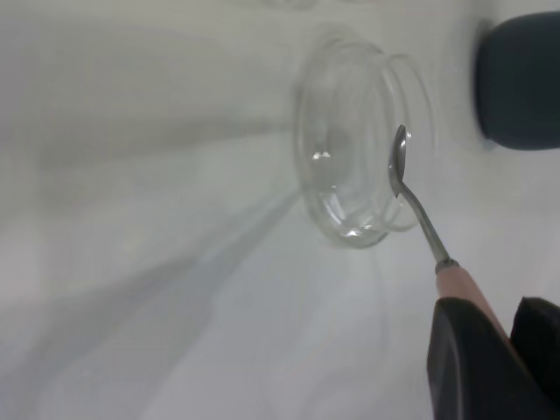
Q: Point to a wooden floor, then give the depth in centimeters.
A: I can't find the wooden floor in this picture.
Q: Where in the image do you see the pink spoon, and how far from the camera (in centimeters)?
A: (423, 223), 31.1 cm
